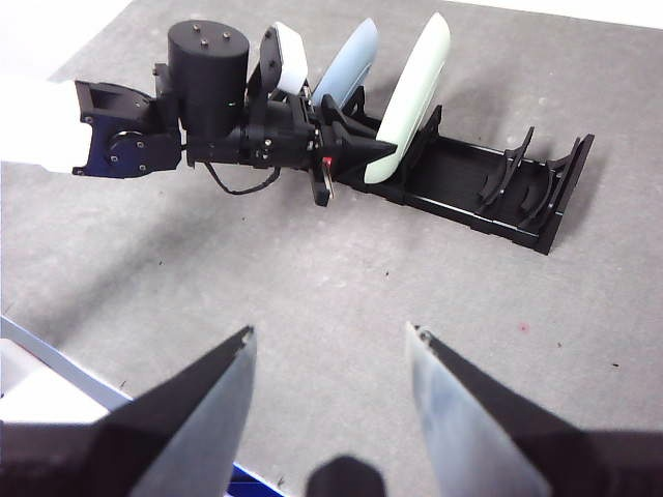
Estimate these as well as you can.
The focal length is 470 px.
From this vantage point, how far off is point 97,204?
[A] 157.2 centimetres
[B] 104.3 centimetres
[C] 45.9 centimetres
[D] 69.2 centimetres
D
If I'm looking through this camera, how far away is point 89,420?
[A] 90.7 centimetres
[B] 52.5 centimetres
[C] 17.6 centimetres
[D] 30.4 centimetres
B
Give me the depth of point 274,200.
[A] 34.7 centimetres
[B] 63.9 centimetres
B
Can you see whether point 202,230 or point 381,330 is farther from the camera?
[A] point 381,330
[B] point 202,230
B
